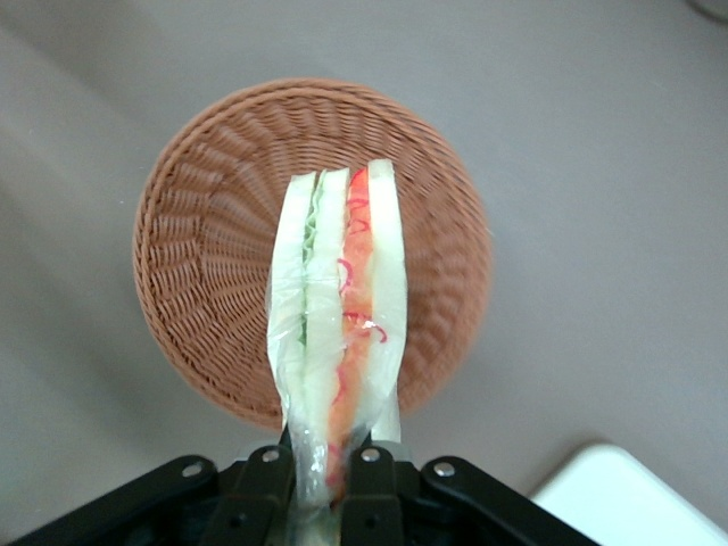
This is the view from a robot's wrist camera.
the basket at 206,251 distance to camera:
40 centimeters
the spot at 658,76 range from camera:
37 centimeters
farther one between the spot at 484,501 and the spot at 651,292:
the spot at 651,292
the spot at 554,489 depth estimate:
43 centimeters
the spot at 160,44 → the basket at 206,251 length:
19 centimeters
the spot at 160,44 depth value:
39 centimeters
